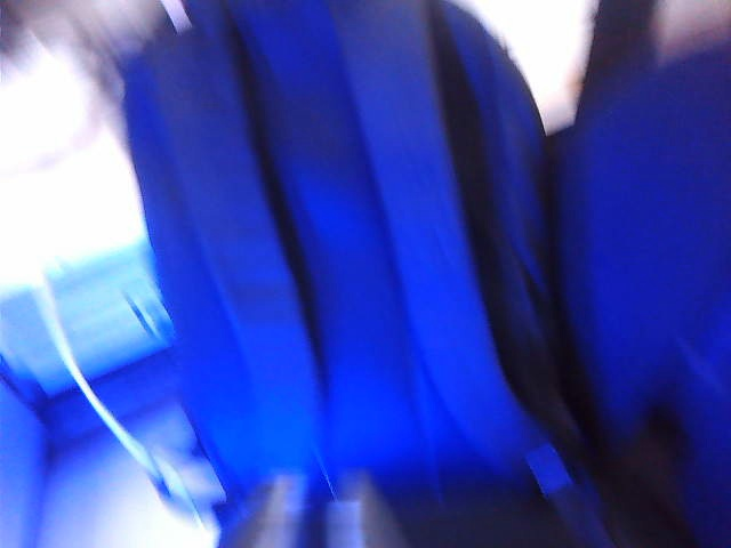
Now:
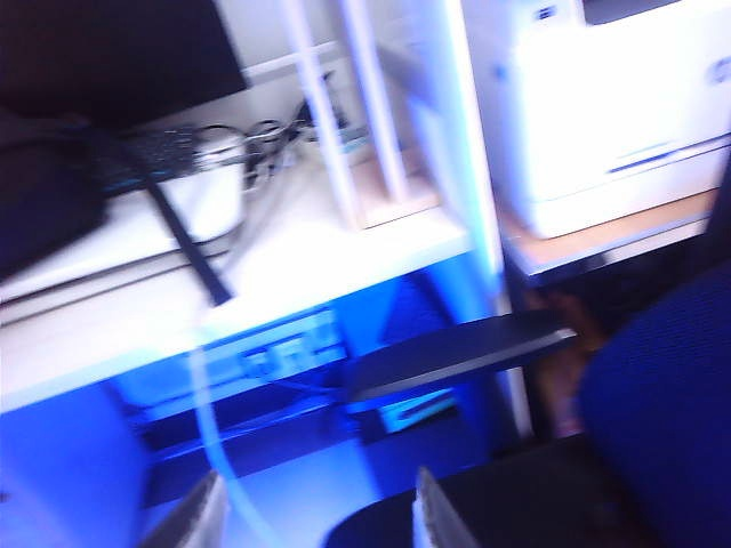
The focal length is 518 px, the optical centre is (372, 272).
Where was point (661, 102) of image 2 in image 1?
out of view
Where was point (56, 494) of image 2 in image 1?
out of view
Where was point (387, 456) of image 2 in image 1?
hidden
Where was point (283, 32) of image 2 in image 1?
out of view
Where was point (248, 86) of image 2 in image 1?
out of view
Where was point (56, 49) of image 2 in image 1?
out of view
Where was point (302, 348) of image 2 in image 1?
hidden
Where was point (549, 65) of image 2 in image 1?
out of view
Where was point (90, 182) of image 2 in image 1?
out of view
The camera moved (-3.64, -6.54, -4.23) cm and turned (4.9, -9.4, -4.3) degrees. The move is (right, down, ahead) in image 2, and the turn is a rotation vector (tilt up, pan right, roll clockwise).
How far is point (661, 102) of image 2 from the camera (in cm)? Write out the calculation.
In image 1: out of view, so can't triangulate
Estimated depth ≈ 56.2 cm
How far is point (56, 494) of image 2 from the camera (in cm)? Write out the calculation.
In image 1: out of view, so can't triangulate
Estimated depth ≈ 100.7 cm
